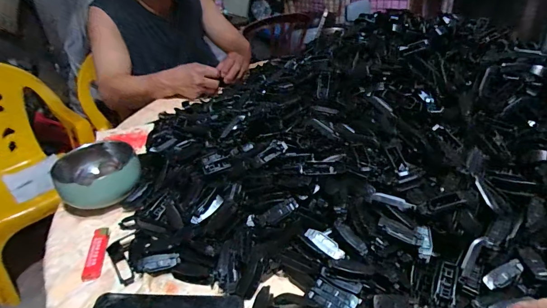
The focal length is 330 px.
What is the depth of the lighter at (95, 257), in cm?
44.0
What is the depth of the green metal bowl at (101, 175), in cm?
52.6
